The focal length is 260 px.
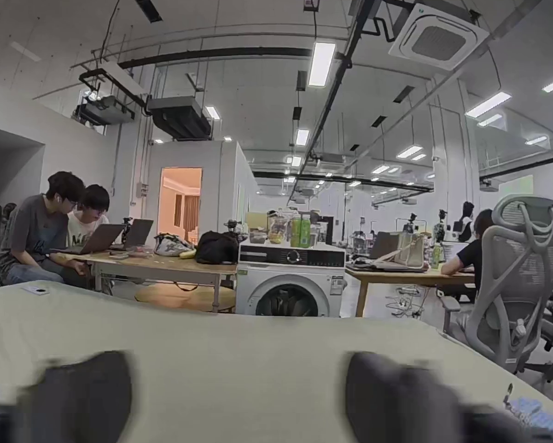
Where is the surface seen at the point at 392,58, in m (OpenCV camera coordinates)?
(2.952, -3.930, 5.261)

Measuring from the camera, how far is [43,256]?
1.213 meters

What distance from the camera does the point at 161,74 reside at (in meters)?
5.706

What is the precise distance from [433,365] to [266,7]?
18.788 ft

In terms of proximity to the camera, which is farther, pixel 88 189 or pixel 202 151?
pixel 202 151

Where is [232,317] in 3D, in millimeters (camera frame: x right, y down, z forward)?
(-175, 397, 1025)

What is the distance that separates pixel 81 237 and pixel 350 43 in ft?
13.433

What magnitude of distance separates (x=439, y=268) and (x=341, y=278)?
78.1 centimetres

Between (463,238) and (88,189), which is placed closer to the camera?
(88,189)

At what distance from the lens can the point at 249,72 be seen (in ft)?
20.944

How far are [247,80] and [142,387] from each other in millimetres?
7756

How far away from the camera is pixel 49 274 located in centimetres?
107.8

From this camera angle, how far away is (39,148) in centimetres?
344.6

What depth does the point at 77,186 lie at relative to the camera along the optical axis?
4.237ft

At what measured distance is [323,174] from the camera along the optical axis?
28.798 ft

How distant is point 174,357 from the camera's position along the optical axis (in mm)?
601

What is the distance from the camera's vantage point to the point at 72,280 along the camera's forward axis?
1231mm

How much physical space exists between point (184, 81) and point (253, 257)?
7.186 m

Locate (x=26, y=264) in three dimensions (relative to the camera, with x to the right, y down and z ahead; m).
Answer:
(-1.481, 0.243, 1.059)

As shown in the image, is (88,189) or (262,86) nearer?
(88,189)

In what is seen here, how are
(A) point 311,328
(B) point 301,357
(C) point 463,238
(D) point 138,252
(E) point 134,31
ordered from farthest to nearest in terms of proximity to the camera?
(E) point 134,31, (C) point 463,238, (D) point 138,252, (A) point 311,328, (B) point 301,357

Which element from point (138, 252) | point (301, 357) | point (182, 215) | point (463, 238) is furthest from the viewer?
point (182, 215)

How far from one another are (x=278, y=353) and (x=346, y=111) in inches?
354.61
